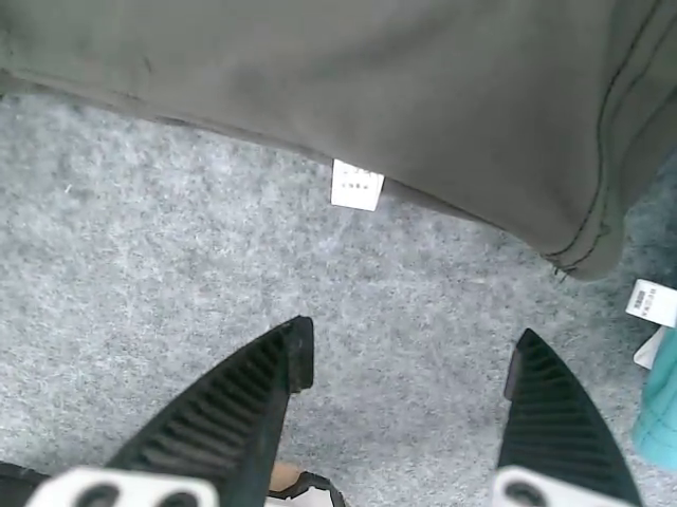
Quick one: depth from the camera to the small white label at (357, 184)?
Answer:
approximately 15.2 centimeters
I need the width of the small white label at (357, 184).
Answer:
approximately 1.6 centimeters
